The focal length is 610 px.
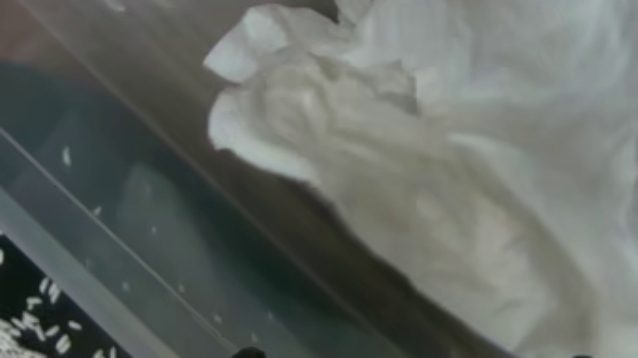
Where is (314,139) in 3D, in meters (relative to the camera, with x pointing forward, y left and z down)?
(0.178, 0.001, -0.011)

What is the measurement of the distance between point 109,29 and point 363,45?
0.115 metres

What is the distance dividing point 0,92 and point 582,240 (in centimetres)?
21.9

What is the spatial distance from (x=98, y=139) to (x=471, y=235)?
0.147 meters

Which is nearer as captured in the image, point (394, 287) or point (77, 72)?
point (394, 287)

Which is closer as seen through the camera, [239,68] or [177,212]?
[239,68]

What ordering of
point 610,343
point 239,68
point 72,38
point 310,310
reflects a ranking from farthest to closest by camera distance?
point 72,38, point 310,310, point 239,68, point 610,343

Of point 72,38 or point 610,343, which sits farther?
point 72,38

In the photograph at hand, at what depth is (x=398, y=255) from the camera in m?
0.173

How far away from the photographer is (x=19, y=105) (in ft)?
0.819

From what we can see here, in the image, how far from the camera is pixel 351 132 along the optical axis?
177 mm

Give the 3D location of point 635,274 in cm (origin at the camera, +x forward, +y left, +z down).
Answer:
(15.4, -8.6, 2.6)

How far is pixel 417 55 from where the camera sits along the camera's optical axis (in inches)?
6.45

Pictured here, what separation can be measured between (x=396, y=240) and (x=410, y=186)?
0.052ft

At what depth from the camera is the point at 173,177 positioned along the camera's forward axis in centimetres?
23.1

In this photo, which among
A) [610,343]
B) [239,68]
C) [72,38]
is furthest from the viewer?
[72,38]

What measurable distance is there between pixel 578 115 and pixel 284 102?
8.4 centimetres

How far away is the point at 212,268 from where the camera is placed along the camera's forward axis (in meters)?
0.228

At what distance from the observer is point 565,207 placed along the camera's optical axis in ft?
0.523

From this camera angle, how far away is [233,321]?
0.741 feet

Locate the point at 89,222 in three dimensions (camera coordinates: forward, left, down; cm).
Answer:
(24.2, 8.3, 1.6)

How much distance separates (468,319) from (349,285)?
0.166ft

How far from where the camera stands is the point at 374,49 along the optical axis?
0.541ft
